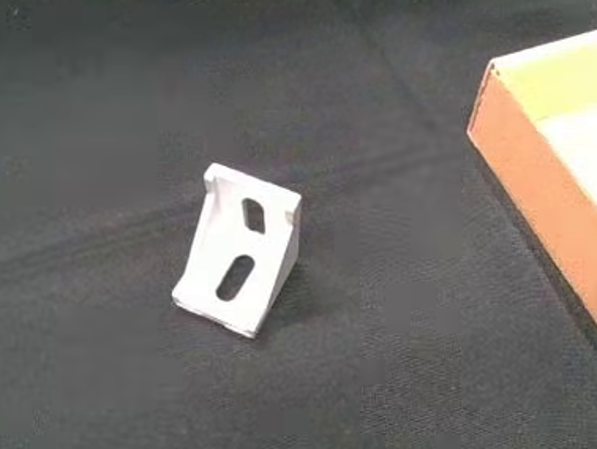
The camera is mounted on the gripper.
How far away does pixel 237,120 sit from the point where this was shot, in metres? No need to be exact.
0.29 m
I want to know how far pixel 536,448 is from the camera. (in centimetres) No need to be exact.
21 cm
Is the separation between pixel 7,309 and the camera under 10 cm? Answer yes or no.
no
